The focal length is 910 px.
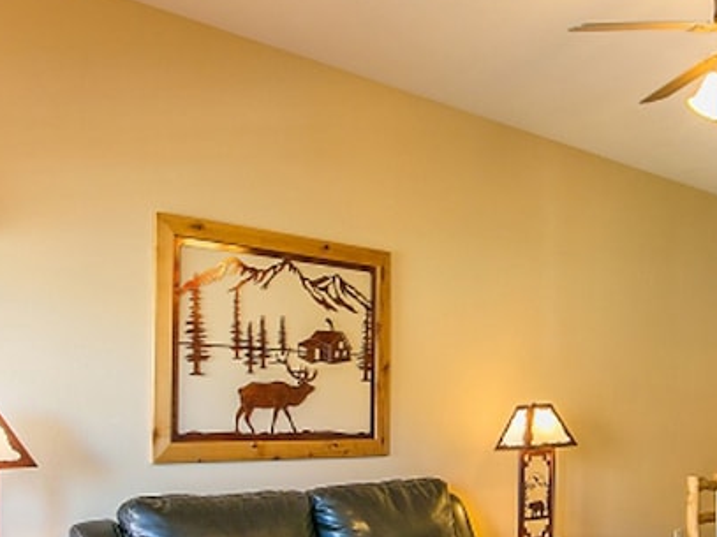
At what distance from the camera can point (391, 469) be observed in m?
4.12

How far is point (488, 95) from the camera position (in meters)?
4.40

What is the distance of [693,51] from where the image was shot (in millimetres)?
3656

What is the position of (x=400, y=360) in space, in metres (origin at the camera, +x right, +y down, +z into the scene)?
(0.20, 0.43, 4.23)

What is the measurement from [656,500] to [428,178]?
2.39 meters

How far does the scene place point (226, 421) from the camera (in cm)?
373

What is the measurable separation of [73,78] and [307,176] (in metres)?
0.97

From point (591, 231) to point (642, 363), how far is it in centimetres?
87

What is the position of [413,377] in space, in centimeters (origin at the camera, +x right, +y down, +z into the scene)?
(26, 52, 427)

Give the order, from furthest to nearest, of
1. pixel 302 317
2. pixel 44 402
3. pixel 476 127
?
pixel 476 127 → pixel 302 317 → pixel 44 402

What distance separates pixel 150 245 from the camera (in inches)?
144

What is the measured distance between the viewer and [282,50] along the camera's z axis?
408 cm

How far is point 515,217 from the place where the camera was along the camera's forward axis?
4.77 meters

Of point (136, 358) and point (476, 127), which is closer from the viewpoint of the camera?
point (136, 358)

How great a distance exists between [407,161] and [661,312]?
2028 mm

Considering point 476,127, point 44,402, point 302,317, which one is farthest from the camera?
point 476,127

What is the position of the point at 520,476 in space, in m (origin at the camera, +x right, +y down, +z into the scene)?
(0.79, 1.01, 4.30)

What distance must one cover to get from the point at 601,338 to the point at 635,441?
0.66 m

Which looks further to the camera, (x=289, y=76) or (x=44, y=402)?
(x=289, y=76)

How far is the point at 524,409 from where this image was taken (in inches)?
169

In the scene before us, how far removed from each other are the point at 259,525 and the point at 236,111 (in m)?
1.66

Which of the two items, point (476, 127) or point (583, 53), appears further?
point (476, 127)

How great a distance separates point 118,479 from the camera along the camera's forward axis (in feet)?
11.4
